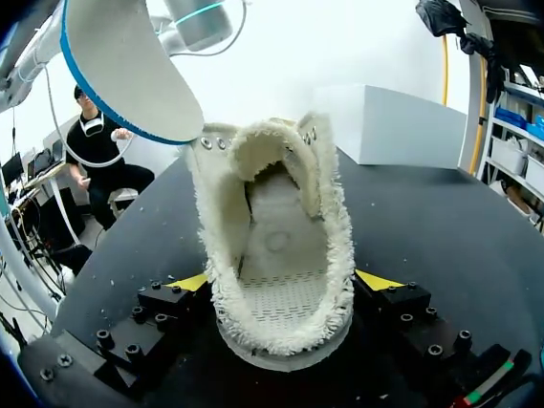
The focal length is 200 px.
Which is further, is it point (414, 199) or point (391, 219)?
point (414, 199)

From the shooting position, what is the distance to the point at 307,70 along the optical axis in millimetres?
1166

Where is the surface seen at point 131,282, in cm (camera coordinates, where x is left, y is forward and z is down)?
(11.4, 12.4, 6.2)

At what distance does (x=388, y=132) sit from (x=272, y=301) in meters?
0.329

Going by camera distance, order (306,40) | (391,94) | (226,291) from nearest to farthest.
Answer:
(226,291) → (391,94) → (306,40)

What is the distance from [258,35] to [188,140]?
145.7cm

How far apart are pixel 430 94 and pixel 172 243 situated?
2002 mm

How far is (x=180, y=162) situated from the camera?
15.03 inches

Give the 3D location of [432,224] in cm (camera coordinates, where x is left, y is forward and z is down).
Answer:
(-17.2, 16.6, 2.2)

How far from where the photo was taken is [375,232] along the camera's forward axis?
0.166m

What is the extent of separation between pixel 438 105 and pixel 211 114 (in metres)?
1.408

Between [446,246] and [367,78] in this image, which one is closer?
[446,246]

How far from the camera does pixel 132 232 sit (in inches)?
7.16

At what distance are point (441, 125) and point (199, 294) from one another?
46.6cm

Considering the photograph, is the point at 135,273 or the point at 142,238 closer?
the point at 135,273

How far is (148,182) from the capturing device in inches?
49.83

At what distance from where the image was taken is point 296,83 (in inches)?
48.11

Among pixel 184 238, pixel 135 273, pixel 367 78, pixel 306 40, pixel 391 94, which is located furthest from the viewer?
pixel 367 78

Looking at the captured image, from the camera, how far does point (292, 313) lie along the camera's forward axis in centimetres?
9.6

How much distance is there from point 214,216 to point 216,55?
1.489 meters

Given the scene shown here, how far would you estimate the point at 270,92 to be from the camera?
125.9cm

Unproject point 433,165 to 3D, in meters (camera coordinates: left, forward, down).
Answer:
(-0.343, 0.323, -0.083)

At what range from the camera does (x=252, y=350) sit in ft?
0.217
